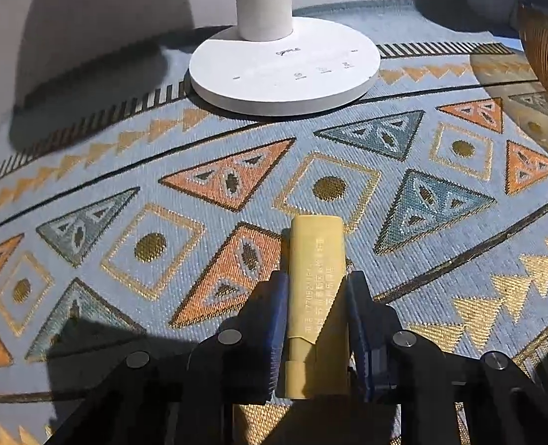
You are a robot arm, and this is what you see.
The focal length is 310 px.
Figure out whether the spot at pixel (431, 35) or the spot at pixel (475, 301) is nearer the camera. the spot at pixel (475, 301)
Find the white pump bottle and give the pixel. not found
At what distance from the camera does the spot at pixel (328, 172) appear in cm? 16.6 cm
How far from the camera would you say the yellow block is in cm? 12.2 cm
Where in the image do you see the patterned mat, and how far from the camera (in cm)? (368, 147), 17.4 cm
